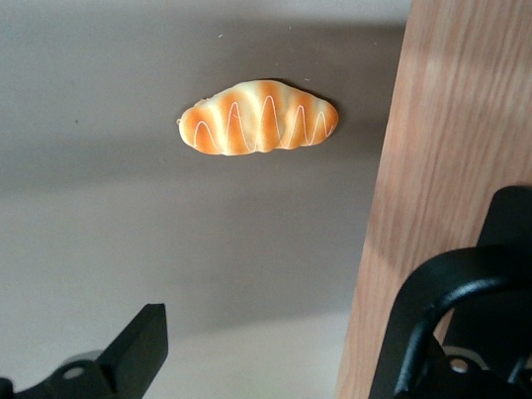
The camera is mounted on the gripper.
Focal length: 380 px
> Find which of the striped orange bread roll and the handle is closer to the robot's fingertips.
The handle
